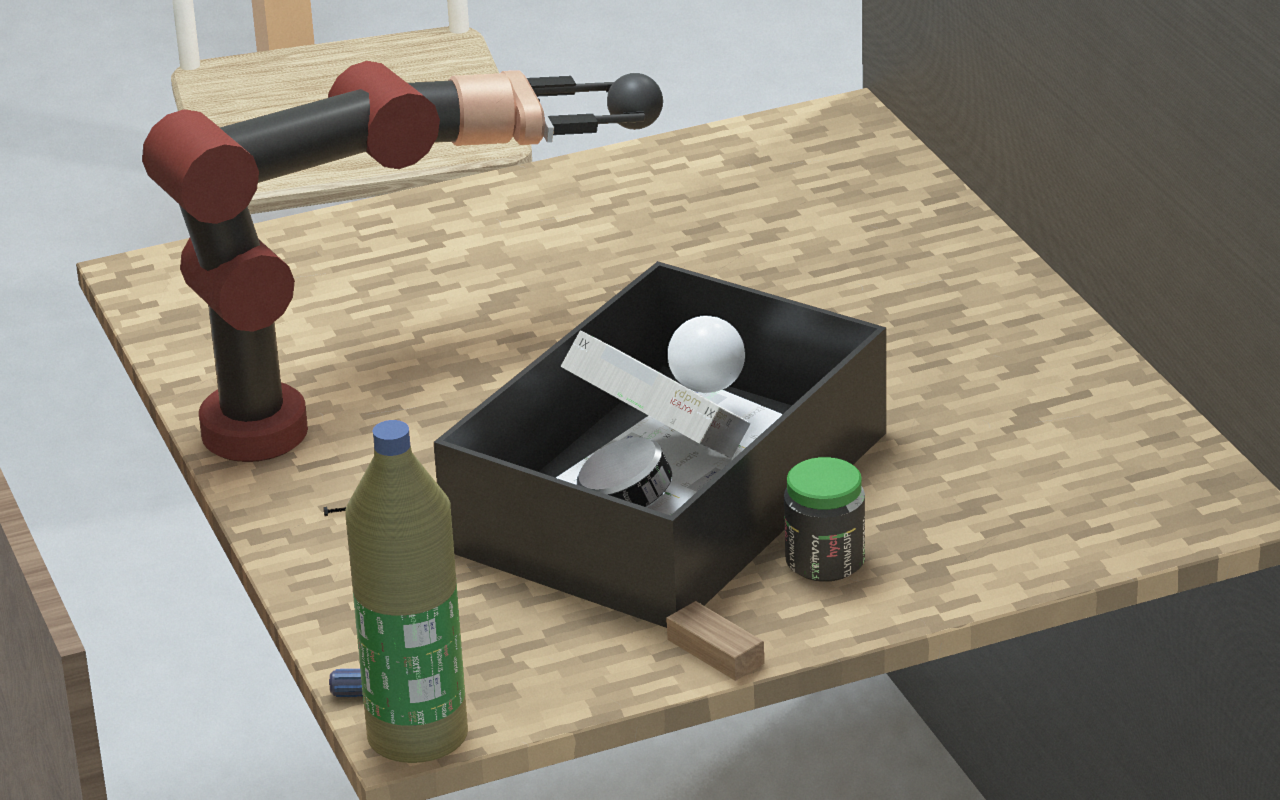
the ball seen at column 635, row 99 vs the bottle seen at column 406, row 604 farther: The ball.
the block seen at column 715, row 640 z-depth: 3.2 m.
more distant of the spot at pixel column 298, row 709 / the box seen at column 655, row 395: The spot at pixel column 298, row 709.
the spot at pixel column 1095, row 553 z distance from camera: 3.3 m.
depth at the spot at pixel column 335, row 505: 3.4 m.
